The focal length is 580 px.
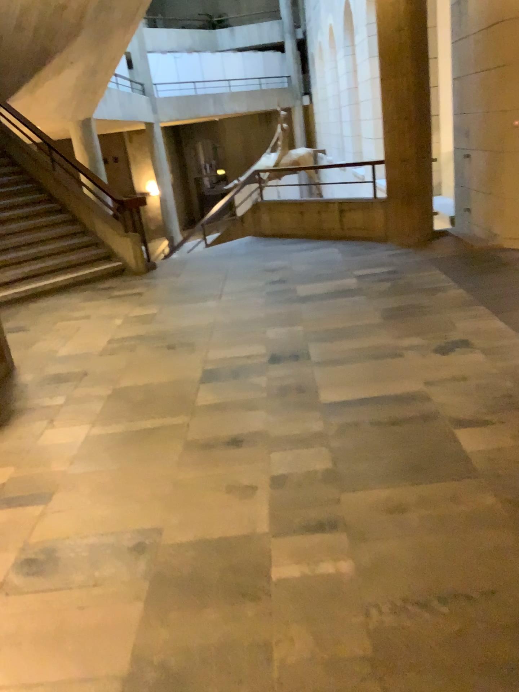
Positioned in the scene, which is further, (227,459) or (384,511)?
(227,459)

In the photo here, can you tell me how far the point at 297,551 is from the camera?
2174mm

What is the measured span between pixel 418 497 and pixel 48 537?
1.57 m

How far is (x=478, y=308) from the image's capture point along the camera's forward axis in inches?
171

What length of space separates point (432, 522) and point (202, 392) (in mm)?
1829

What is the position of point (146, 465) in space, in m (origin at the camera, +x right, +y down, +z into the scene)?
(-0.57, 0.64, 2.94)

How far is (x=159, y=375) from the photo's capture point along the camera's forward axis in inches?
160

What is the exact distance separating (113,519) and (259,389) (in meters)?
1.33

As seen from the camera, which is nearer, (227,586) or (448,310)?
(227,586)

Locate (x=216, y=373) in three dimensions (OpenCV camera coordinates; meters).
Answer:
(-0.29, 0.24, 3.94)

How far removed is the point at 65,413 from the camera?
3.68m

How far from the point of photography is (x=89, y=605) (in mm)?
2068

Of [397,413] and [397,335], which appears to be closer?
[397,413]

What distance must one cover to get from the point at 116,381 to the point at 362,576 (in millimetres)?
2539

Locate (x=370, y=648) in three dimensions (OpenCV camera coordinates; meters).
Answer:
(0.34, 0.93, 1.74)

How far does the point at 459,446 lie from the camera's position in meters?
2.67

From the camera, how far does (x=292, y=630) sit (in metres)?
1.84

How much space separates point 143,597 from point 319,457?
106cm

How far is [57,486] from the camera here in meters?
2.86

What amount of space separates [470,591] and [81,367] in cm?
332

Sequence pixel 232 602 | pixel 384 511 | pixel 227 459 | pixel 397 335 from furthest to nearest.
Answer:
pixel 397 335 → pixel 227 459 → pixel 384 511 → pixel 232 602

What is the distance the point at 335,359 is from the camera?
3846 mm

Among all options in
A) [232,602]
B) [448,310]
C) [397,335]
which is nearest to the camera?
[232,602]
